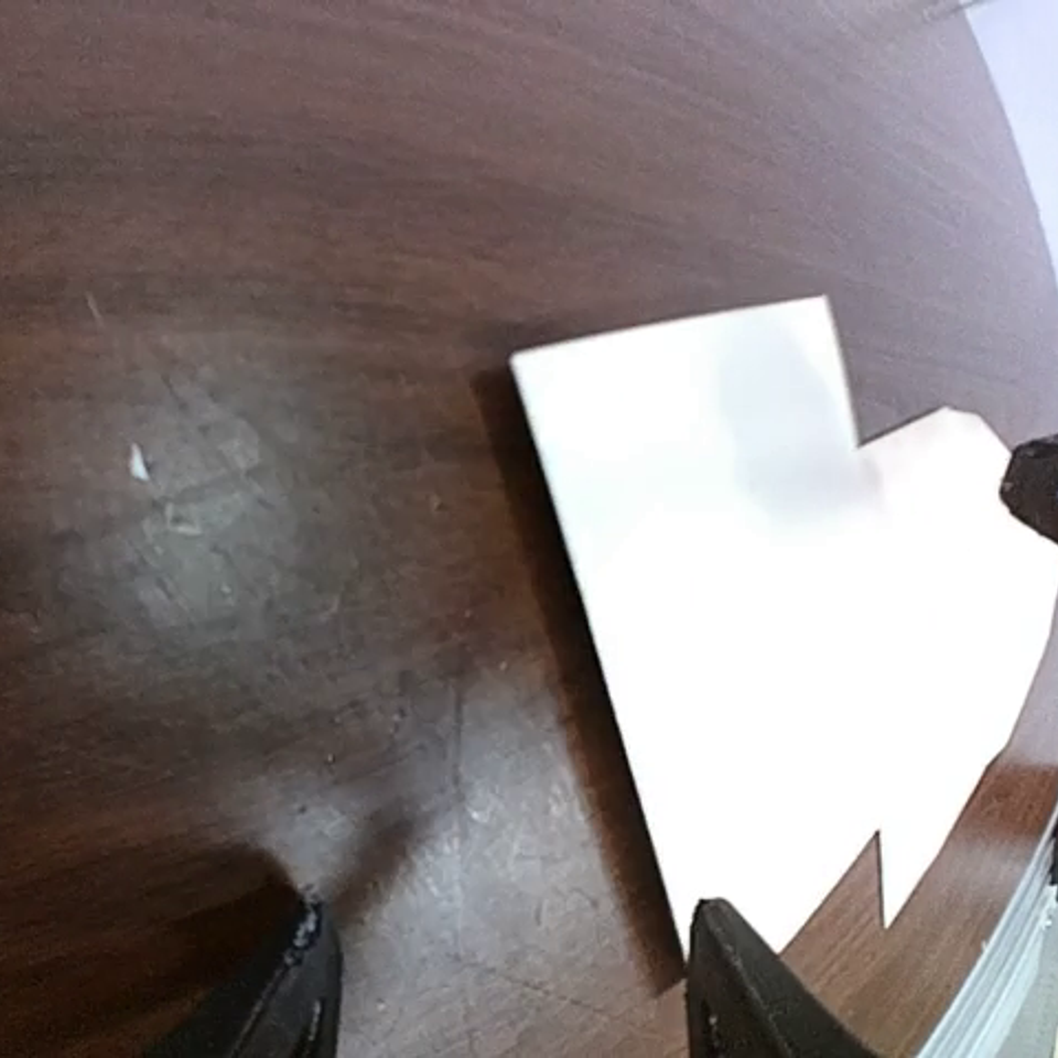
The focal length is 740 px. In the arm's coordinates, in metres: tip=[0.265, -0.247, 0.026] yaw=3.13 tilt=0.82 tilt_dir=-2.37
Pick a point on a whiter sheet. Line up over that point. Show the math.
Whiter sheet: at (803, 627)
Going straight down, the gripper lands at: (433, 895)
Gap right in the picture ≈ 0.106 m
Gap up in the picture ≈ 0.044 m
Picture right, in the arm's axes = (cos(yaw), sin(yaw)) = (cos(3.13), sin(3.13)) = (-1.000, 0.012)
Picture up, in the arm's axes = (-sin(yaw), cos(yaw)) = (-0.012, -1.000)
Move = gap right × picture right + gap up × picture up = 0.106 × (-1.000, 0.012) + 0.044 × (-0.012, -1.000) = (-0.107, -0.043) m
Goal = tip + move = (0.265, -0.247) + (-0.107, -0.043) = (0.158, -0.290) m
Length of the move = √((-0.107)² + (-0.043)²) = 0.115 m
Lined up to begin with (within 0.02 m)? 0.115 ≥ 0.02, so no
